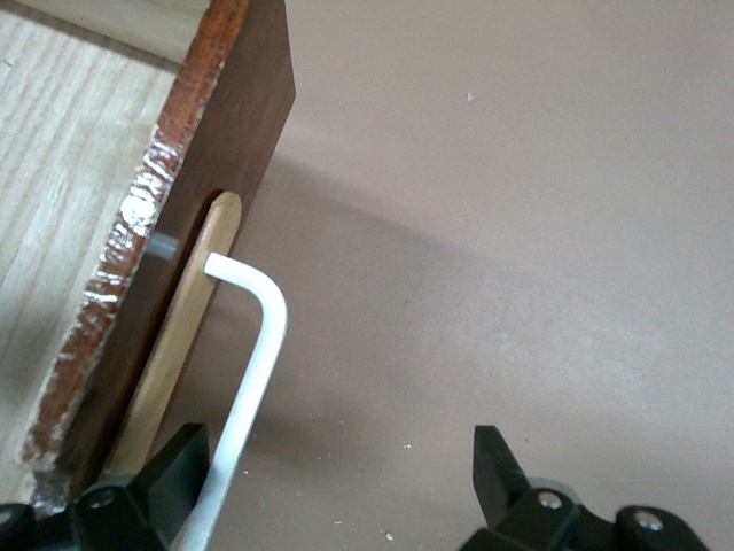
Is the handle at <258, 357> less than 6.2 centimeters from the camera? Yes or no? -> no
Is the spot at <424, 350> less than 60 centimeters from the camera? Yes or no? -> yes
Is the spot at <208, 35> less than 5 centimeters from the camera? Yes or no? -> no
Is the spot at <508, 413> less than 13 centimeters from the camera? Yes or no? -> no
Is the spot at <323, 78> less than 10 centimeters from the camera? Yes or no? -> no
